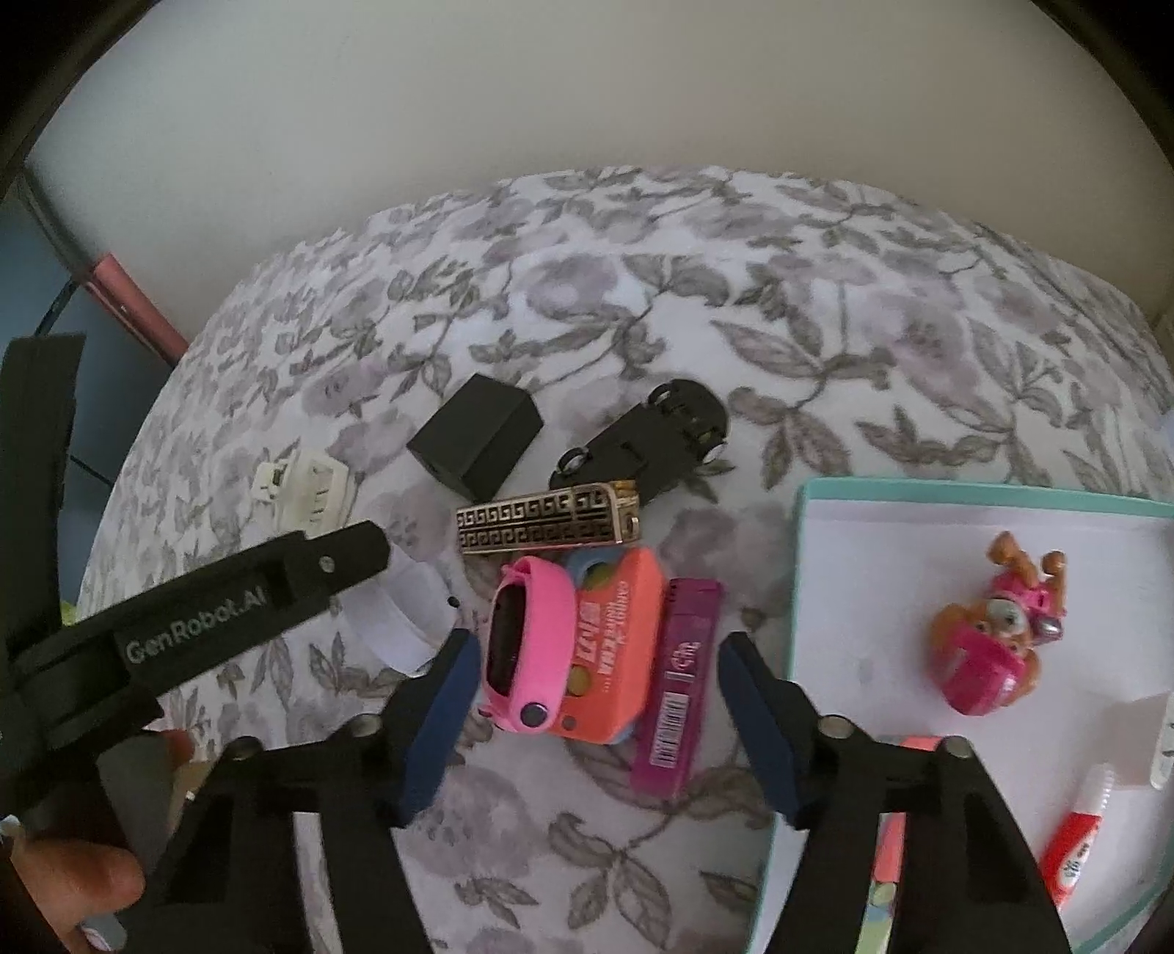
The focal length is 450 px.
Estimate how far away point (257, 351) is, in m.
0.354
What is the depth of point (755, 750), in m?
0.082
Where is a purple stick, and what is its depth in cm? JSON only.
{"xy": [676, 683], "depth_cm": 14.4}
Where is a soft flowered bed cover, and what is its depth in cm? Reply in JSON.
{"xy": [661, 309], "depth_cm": 22.8}
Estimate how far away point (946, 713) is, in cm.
11.8
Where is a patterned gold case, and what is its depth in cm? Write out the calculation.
Position in the image: (547, 518)
Opposite edges: (546, 491), (550, 549)
Span in pixels = sqrt((550 - 546)^2 + (549 - 491)^2) = 58 px
True span ≈ 2.0 cm
Distance = focal length * true span / span in pixels = 450 * 2.0 / 58 = 15.5 cm
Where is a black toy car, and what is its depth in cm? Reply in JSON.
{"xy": [654, 434], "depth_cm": 16.8}
